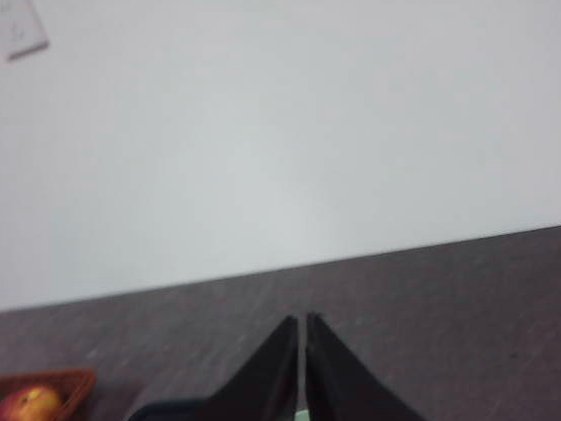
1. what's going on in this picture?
a dark gripper reaches over a dark speckled countertop against a plain pale wall, with a brownish container holding something reddish-yellow at the lower left and a dark-rimmed object near the bottom edge.
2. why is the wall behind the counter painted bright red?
it's not red, it's white
3. Need depth of the point at (374,211) from the camera.
~735 millimetres.
4. Find the distance between the white wall socket located at (15,23) and the camera.
~769 millimetres.
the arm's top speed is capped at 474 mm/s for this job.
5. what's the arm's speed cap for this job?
the arm's speed is capped at 474 mm/s.
6. How far is the point at (395,39) from where the picture was taken?
~648 millimetres.
